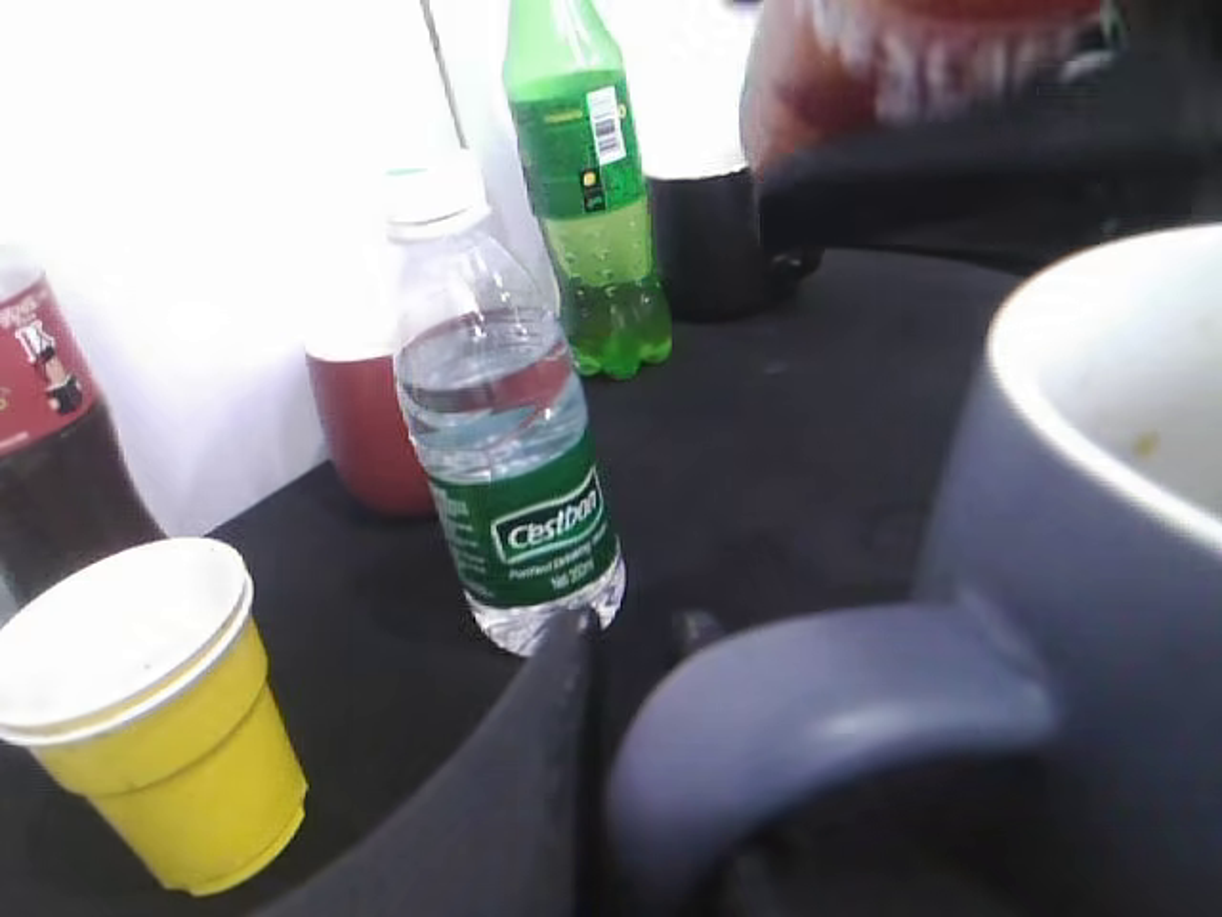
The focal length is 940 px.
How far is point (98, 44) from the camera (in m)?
0.378
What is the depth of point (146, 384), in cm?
41.2
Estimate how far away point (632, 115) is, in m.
0.450
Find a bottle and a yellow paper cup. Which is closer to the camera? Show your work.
Bottle: pixel (566, 86), depth ≈ 43.0 cm
Yellow paper cup: pixel (134, 667), depth ≈ 24.4 cm
Compare the depths: 24.4 < 43.0
Closer: yellow paper cup
